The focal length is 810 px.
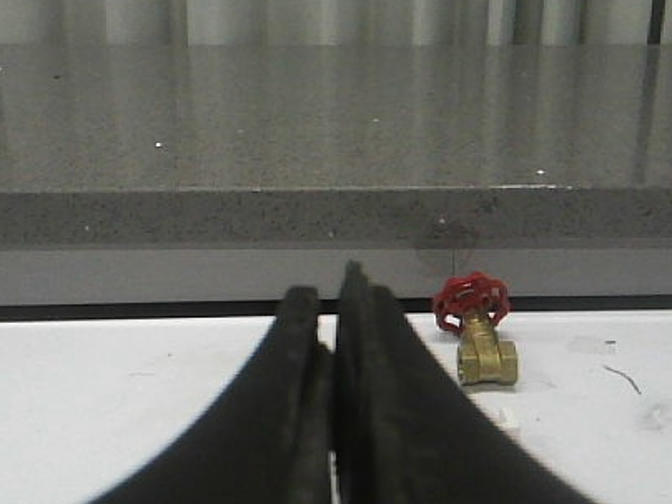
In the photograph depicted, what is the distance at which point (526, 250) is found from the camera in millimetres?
592

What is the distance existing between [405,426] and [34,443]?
16.77 inches

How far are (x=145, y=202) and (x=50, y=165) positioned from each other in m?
0.097

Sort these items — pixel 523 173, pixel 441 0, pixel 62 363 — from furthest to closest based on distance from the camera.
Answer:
pixel 441 0 > pixel 523 173 > pixel 62 363

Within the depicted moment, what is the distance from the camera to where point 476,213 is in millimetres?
574

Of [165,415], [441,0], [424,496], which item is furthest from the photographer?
[441,0]

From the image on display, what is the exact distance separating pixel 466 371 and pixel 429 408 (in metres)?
0.426

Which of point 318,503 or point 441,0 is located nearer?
point 318,503

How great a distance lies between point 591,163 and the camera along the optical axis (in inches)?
23.98

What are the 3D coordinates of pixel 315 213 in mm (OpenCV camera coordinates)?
(-15, -27, 573)

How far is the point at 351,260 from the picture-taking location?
1.947 feet

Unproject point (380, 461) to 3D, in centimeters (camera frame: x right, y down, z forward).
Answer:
(0.4, 2.0, 8.1)

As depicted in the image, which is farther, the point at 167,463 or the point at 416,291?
the point at 416,291

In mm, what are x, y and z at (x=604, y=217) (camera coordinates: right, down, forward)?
(189, -25, 576)

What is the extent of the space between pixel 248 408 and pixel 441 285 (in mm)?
524

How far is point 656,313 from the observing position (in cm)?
60.0

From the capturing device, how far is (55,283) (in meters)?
0.596

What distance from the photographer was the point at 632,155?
2.067 ft

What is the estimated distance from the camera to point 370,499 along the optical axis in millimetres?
83

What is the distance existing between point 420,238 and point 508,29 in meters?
0.534

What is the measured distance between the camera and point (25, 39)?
106.2cm

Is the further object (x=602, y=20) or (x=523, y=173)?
(x=602, y=20)

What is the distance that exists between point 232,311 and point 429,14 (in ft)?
1.787
